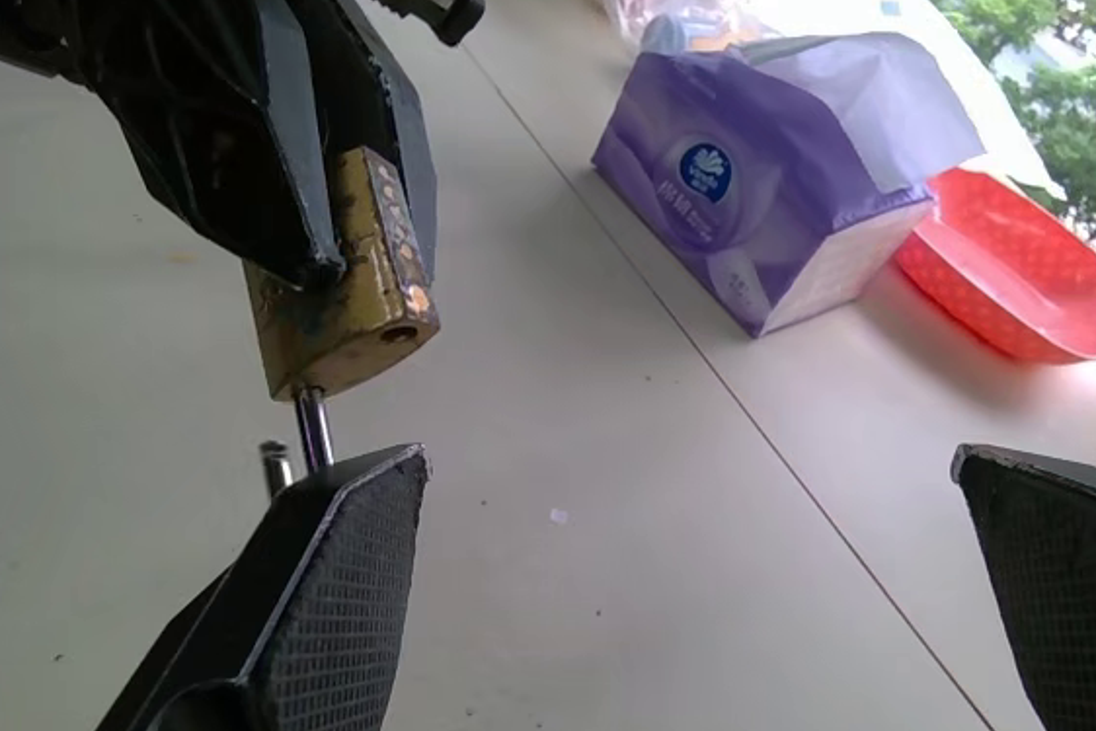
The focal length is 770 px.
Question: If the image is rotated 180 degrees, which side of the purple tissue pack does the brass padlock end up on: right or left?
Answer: right

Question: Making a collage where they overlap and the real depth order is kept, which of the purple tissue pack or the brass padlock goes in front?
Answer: the brass padlock

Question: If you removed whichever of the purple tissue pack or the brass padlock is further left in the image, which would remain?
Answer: the purple tissue pack

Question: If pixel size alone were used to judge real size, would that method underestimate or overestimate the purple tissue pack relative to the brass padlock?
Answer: underestimate

